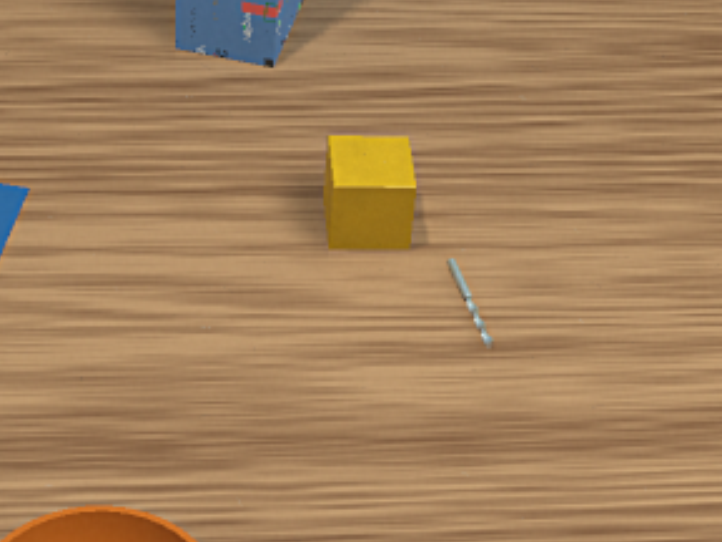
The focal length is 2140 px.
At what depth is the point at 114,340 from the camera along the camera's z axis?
996mm

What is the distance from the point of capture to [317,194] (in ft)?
3.568

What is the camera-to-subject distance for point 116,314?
1009mm

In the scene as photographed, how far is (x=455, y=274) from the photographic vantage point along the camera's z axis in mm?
1042

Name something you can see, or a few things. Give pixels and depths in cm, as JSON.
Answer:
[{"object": "cube", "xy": [369, 191], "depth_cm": 103.3}]

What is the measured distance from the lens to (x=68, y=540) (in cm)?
87.3

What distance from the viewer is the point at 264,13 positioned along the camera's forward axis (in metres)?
1.146
